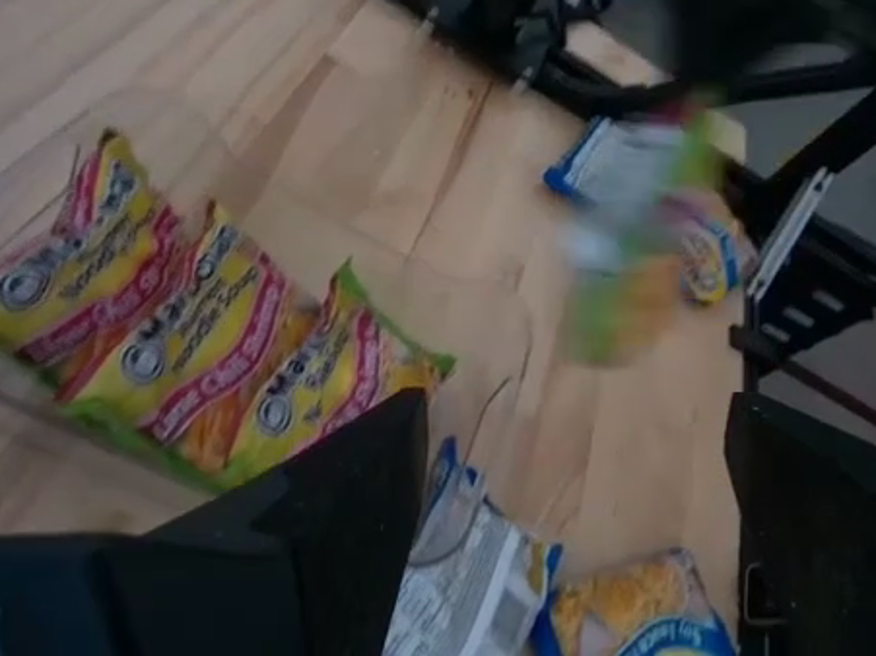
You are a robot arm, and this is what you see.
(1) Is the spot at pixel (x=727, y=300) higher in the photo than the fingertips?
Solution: Yes.
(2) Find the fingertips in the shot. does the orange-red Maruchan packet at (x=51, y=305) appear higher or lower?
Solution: Higher.
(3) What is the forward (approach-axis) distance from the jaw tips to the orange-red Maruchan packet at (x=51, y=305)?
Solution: 0.166 metres.
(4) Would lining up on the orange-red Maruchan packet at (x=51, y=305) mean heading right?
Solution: No.
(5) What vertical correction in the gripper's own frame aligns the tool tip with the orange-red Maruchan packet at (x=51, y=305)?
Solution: Down by 0.037 metres.
